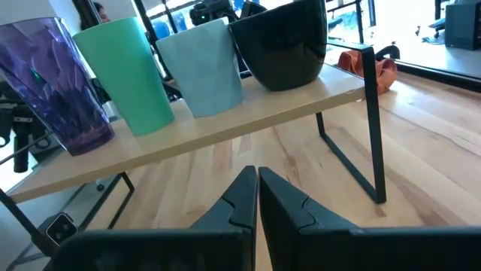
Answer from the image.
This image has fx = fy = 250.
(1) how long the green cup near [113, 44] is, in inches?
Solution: About 5.0 in.
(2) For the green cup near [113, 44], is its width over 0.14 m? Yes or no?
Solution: No.
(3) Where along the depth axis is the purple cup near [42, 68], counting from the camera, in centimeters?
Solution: About 28.6 cm.
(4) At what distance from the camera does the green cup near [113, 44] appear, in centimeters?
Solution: About 25.7 cm.
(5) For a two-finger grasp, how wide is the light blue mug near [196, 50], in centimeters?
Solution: About 7.4 cm.
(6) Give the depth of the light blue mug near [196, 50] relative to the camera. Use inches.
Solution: About 9.9 in.
